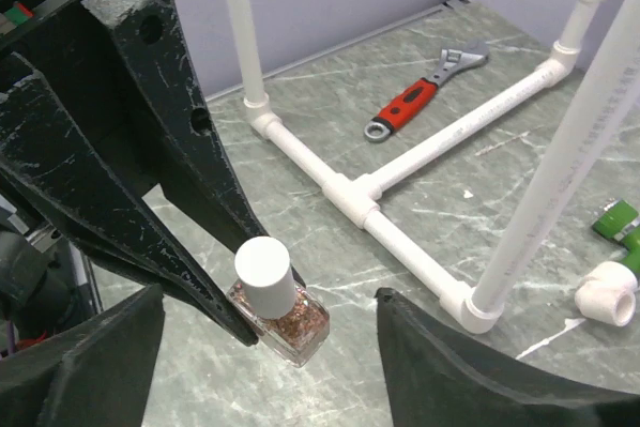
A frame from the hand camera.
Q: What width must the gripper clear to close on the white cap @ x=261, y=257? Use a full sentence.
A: The real width of the white cap @ x=261, y=257 is roughly 0.6 inches.
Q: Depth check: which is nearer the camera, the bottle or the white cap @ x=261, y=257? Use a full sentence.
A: Weighing the bottle against the white cap @ x=261, y=257 for camera distance, the nearer is the white cap.
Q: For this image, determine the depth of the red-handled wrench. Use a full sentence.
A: From the viewpoint of this photo, the red-handled wrench is 26.2 inches away.
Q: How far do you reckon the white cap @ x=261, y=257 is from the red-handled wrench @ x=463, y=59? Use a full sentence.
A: The straight-line distance between the white cap @ x=261, y=257 and the red-handled wrench @ x=463, y=59 is 25.5 inches.
